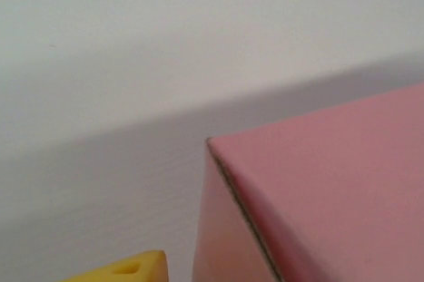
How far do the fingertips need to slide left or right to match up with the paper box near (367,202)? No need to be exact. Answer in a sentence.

The lateral move that lines the hand up with the paper box near (367,202) is 2 cm to the right.

